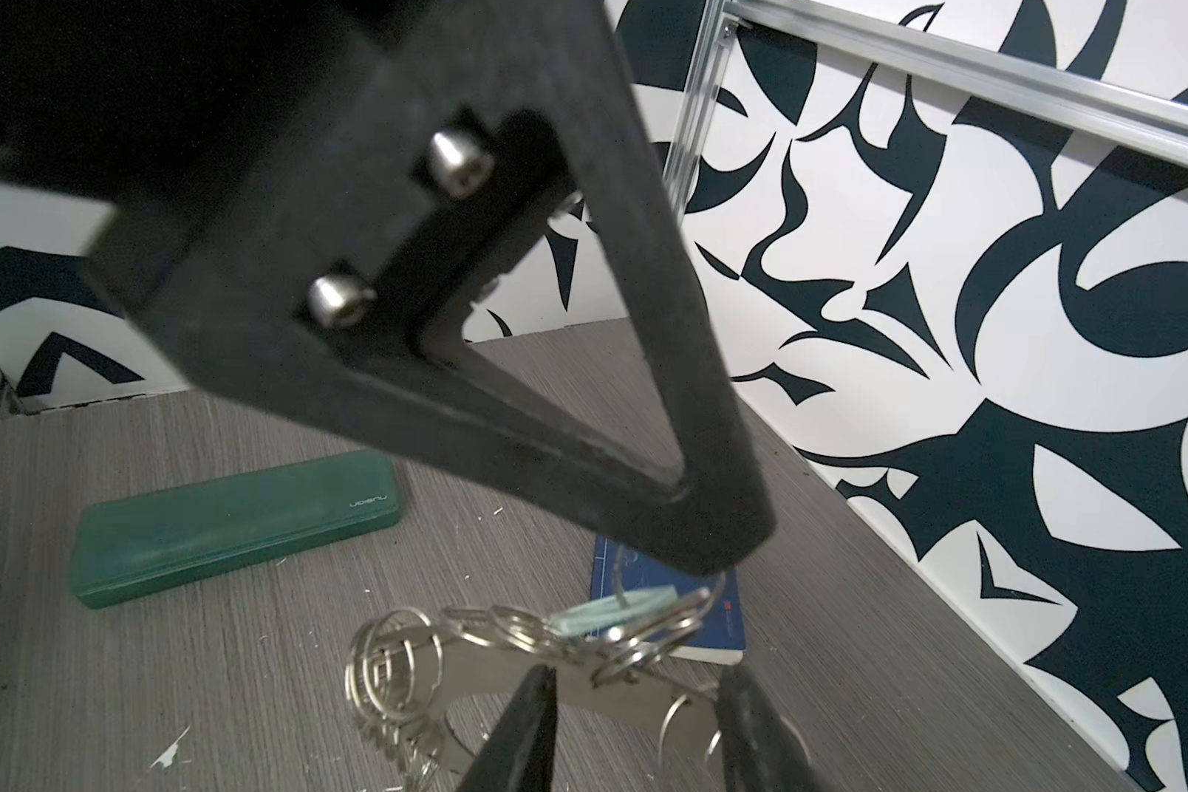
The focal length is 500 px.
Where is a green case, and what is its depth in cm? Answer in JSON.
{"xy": [233, 527], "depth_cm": 37.1}
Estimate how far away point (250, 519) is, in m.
0.38
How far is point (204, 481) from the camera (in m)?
0.42
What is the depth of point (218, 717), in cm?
30.8
